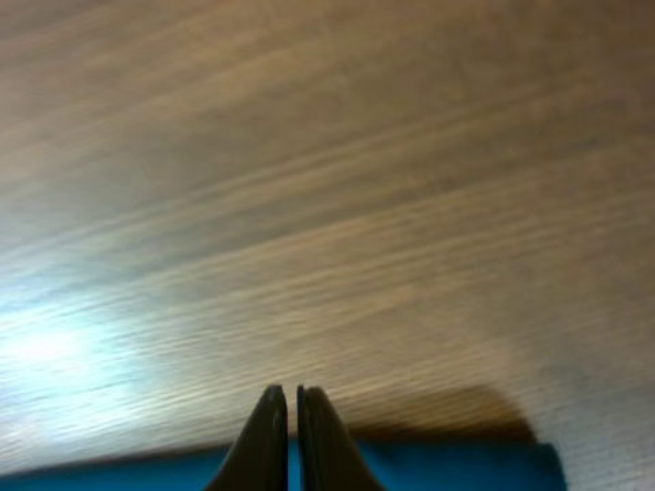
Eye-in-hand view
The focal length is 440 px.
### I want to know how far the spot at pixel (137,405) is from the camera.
About 17.8 centimetres from the camera.

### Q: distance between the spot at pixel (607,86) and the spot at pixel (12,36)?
Somewhere around 24.9 centimetres.

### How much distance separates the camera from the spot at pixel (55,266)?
Its depth is about 18.6 centimetres.

